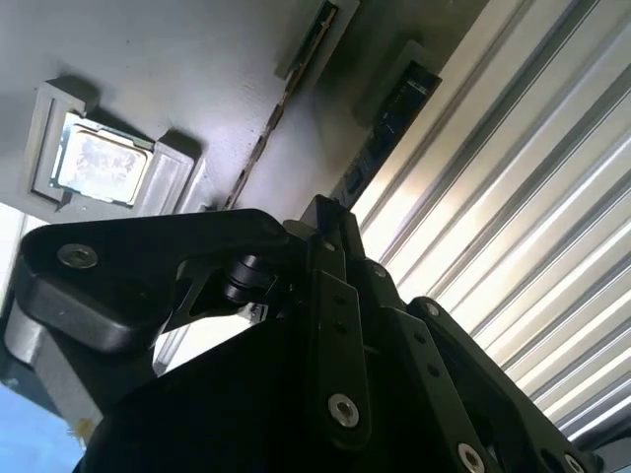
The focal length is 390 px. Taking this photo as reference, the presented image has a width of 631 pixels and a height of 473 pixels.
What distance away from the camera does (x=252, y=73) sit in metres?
0.16

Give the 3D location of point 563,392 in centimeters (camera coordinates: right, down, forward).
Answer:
(17.4, 11.0, 27.0)

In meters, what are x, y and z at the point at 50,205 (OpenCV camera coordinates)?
(-0.122, -0.014, 0.178)

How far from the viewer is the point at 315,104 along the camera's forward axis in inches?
6.54

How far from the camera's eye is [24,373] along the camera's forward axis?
0.07 metres

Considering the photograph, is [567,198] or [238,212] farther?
[567,198]

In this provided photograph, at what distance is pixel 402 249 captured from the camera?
211 mm

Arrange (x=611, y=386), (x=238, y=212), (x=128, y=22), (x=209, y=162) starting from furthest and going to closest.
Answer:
(x=611, y=386) → (x=209, y=162) → (x=128, y=22) → (x=238, y=212)

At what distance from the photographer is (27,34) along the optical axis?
6.00 inches

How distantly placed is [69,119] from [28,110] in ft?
0.08

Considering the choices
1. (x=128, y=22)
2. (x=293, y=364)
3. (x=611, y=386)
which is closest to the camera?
(x=293, y=364)

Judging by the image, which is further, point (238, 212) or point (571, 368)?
point (571, 368)

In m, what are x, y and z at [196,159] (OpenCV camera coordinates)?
(-0.052, -0.034, 0.173)

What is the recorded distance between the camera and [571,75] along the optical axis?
16.7 cm

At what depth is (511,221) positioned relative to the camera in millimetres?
203

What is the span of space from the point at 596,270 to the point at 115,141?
258 mm

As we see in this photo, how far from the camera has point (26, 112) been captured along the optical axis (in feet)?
0.55

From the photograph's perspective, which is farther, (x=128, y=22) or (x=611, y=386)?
(x=611, y=386)

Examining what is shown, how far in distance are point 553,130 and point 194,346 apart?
0.760 feet

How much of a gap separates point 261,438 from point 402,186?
0.501 ft

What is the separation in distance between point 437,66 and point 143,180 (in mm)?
137

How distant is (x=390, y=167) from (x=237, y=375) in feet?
0.46

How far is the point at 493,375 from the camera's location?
0.09 meters
